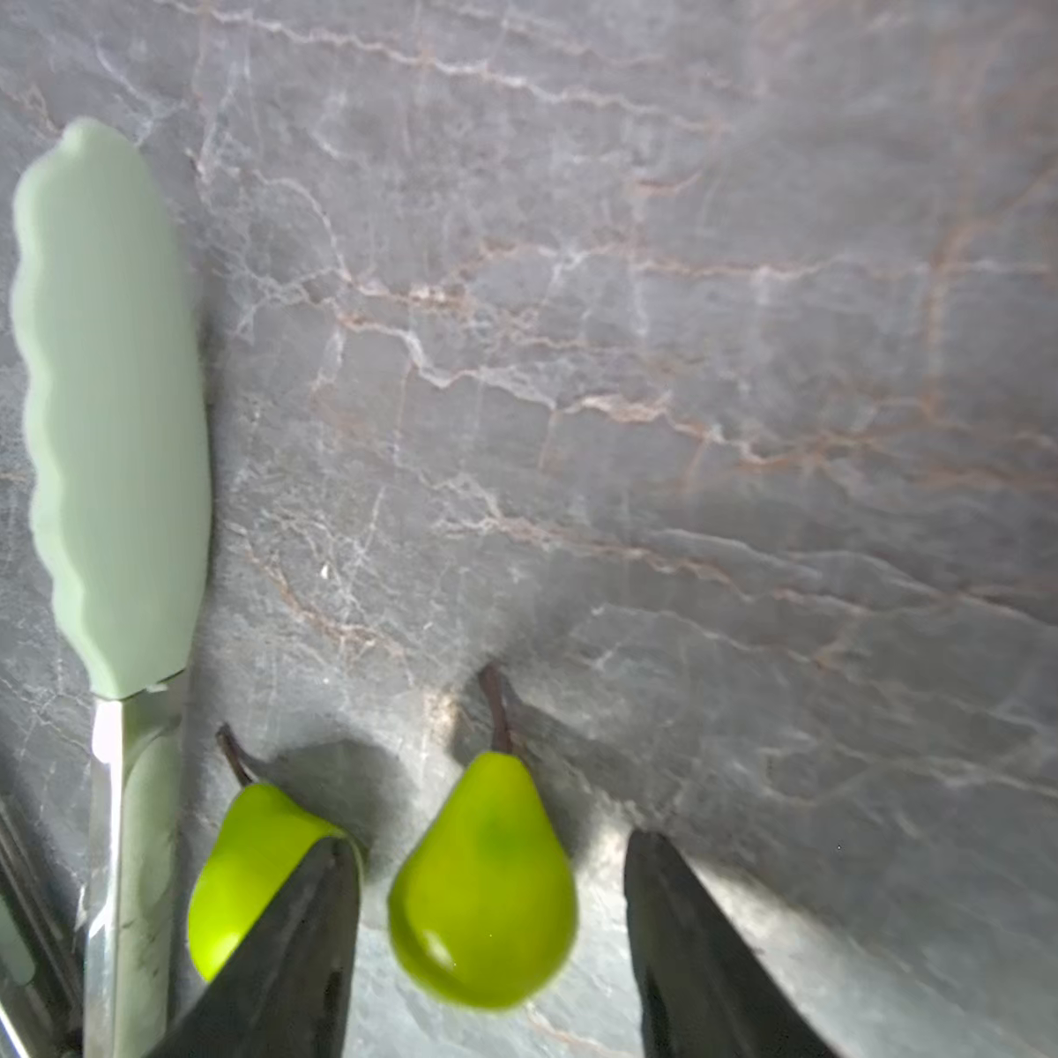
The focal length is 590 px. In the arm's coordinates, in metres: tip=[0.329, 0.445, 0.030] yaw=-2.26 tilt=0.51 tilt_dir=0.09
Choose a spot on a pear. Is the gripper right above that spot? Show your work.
Pear: at (485, 887)
Going straight down, the gripper lands at: (494, 866)
Offset right in the picture ≈ 0.001 m
Offset up in the picture ≈ 0.001 m
Picture right, in the arm's axes = (cos(yaw), sin(yaw)) = (cos(-2.26), sin(-2.26)) = (-0.636, -0.772)
Picture up, in the arm's axes = (-sin(yaw), cos(yaw)) = (0.772, -0.636)
Move = offset right × picture right + offset up × picture up = 0.001 × (-0.636, -0.772) + 0.001 × (0.772, -0.636) = (0.000, -0.001) m
Target = tip + move = (0.329, 0.445) + (0.000, -0.001) = (0.329, 0.444) m
Distance to move = √(0.000² + (-0.001)²) = 0.001 m
Lined up (within 0.02 m)? 0.001 < 0.02, so yes
